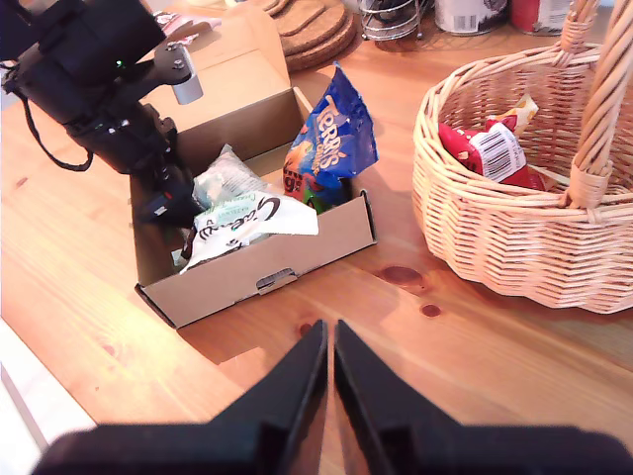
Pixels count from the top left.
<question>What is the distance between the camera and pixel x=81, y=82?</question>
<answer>Approximately 33.8 cm</answer>
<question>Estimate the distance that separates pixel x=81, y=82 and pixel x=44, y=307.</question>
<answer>Approximately 23.8 cm</answer>
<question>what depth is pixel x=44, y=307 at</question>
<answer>Approximately 45.1 cm</answer>
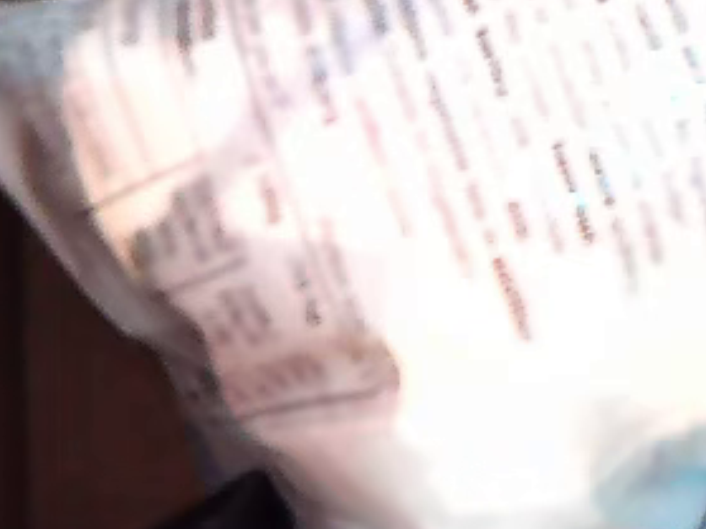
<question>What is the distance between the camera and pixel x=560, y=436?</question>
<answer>Approximately 10.1 cm</answer>
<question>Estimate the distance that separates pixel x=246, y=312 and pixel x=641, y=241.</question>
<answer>Approximately 3.5 cm</answer>
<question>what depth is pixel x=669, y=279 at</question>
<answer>Approximately 9.9 cm</answer>
